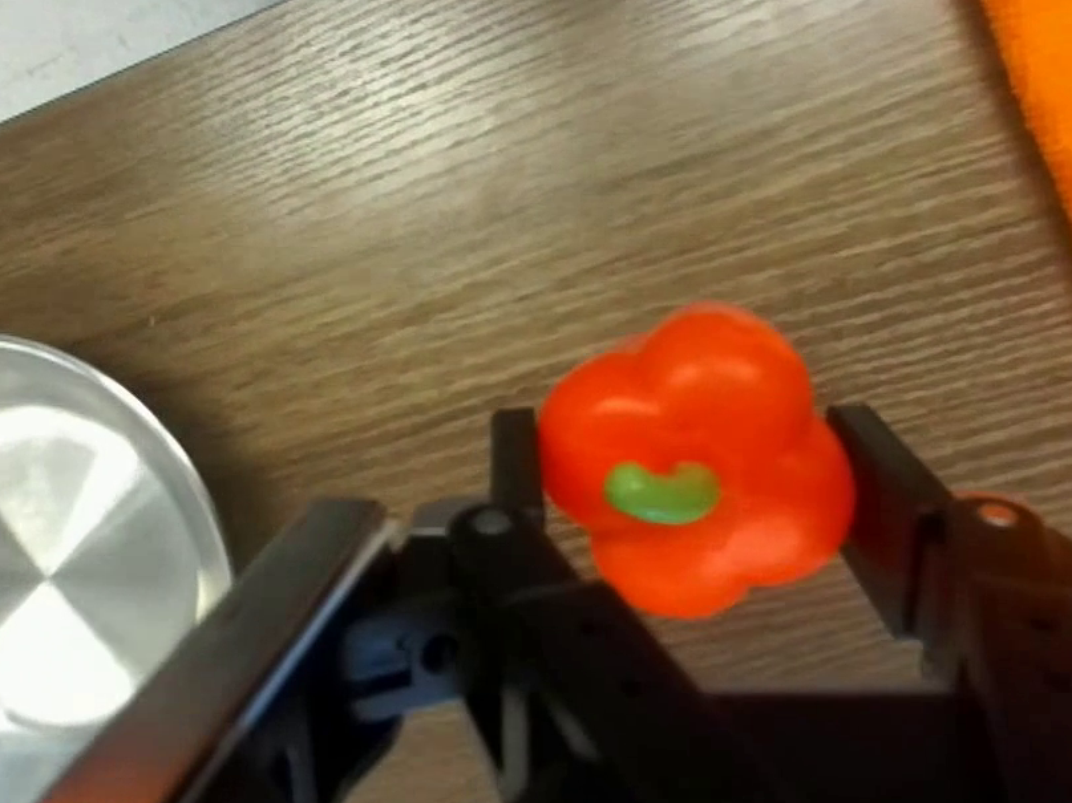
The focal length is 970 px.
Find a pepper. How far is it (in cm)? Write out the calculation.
Position in the image: (725, 396)
Edges: (571, 519), (816, 411)
Apparent span = sqrt((816 - 571)^2 + (519 - 411)^2) = 268 px
Real span ≈ 4.5 cm
Distance from the camera = focal length * real span / apparent span = 970 * 4.5 / 268 = 16.3 cm
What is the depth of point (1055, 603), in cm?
10.0
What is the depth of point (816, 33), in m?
0.24
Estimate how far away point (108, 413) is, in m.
0.28
